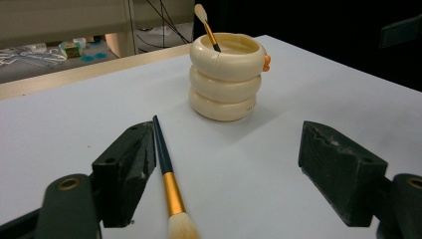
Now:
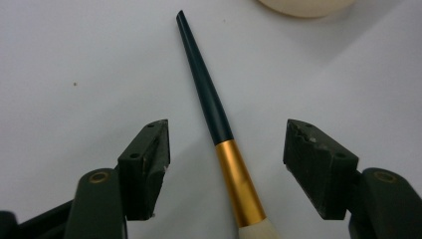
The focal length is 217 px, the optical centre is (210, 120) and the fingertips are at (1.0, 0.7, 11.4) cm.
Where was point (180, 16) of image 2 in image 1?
[155, 117]
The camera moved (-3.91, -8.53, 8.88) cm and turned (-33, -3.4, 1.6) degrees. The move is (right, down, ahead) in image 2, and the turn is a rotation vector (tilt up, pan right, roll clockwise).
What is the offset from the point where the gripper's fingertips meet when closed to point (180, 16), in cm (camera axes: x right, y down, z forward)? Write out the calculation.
In image 1: (155, 117)
Lens distortion: small, but there's too little parallax to triangulate reliably
Depth by eye ≈ 15.7 cm
Right of the camera = (x − centre x) × depth ÷ focal length = (180 − 210) × 15.7 ÷ 217 = -2.2 cm
Down from the camera = (y − centre y) × depth ÷ focal length = (16 − 120) × 15.7 ÷ 217 = -7.5 cm
Offset = (right, down, depth) − fingertips = (-2.2, -7.5, 15.7) − (1.0, 0.7, 11.4) = (-3.2, -8.2, 4.3) cm
Is that point where the fingertips would close? no
